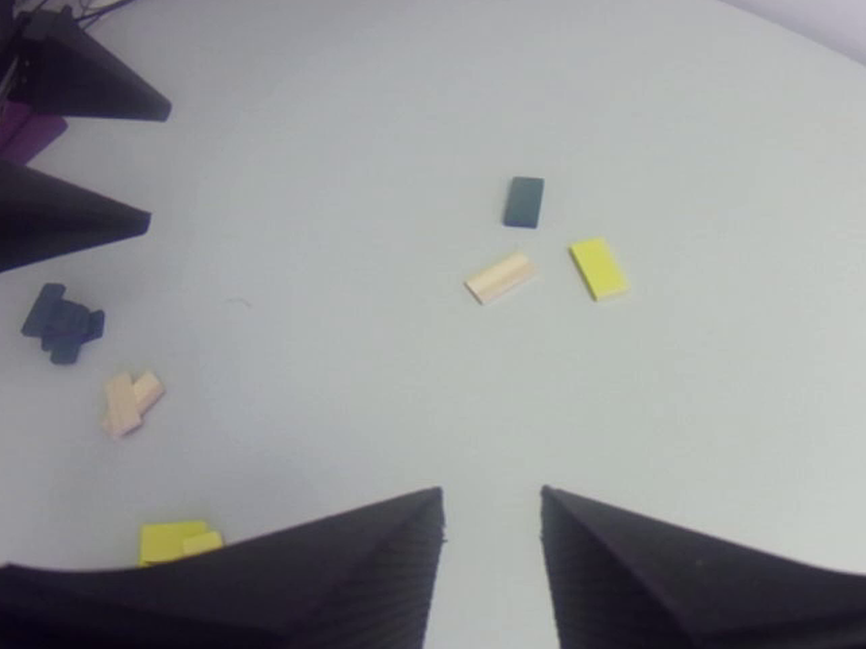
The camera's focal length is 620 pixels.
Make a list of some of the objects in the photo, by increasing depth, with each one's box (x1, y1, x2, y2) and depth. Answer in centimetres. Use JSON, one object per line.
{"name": "black plastic part", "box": [9, 9, 171, 121], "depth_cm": 21.6}
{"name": "yellow block", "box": [139, 521, 210, 565], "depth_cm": 28.2}
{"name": "beige wooden block", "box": [105, 372, 142, 437], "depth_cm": 31.9}
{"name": "yellow block", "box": [569, 237, 629, 301], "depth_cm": 36.2}
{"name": "beige wooden block", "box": [465, 252, 536, 304], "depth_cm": 36.6}

